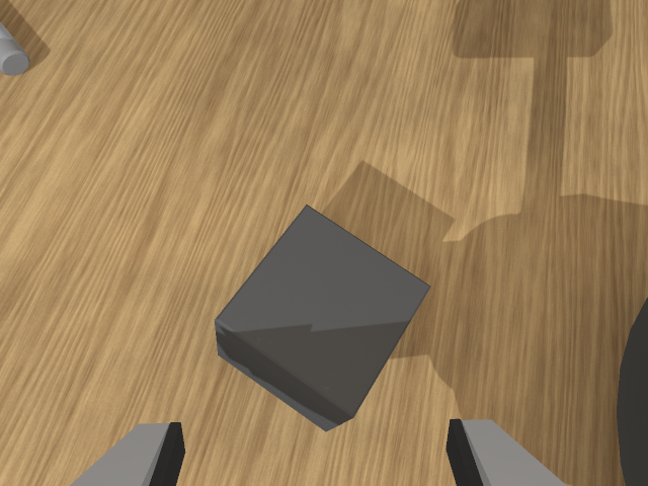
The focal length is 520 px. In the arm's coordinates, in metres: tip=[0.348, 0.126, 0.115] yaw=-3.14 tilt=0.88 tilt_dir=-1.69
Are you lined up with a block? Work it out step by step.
Block: pixel (319, 319)
Spot straight below the gripper: (287, 450)
Error right in the picture ≈ 0.004 m
Error up in the picture ≈ 0.033 m
Picture right, in the arm's axes = (cos(yaw), sin(yaw)) = (cos(-3.14), sin(-3.14)) = (-1.000, -0.002)
Picture up, in the arm's axes = (-sin(yaw), cos(yaw)) = (0.002, -1.000)
Move = error right × picture right + error up × picture up = 0.004 × (-1.000, -0.002) + 0.033 × (0.002, -1.000) = (-0.004, -0.033) m
Target = tip + move = (0.348, 0.126) + (-0.004, -0.033) = (0.344, 0.093) m
Length of the move = √((-0.004)² + (-0.033)²) = 0.033 m
Lined up (within 0.02 m)? 0.033 ≥ 0.02, so no
